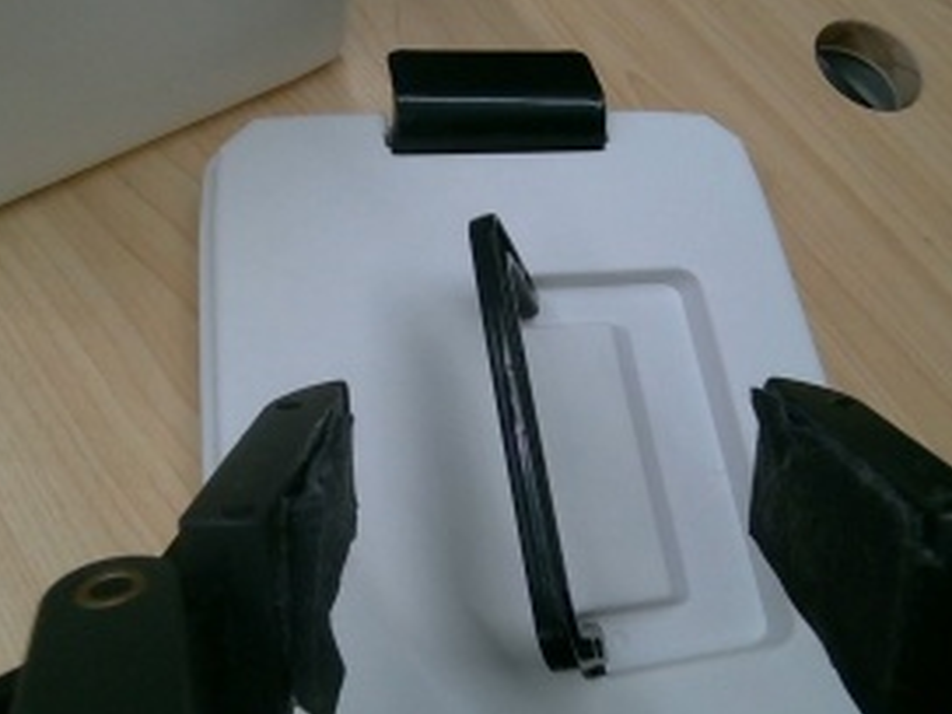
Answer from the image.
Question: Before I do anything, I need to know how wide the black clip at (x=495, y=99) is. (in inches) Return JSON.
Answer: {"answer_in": 1.3}

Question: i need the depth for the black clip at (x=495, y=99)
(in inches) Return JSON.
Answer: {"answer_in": 9.0}

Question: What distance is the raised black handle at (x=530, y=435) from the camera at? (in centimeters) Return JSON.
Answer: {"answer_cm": 16.0}

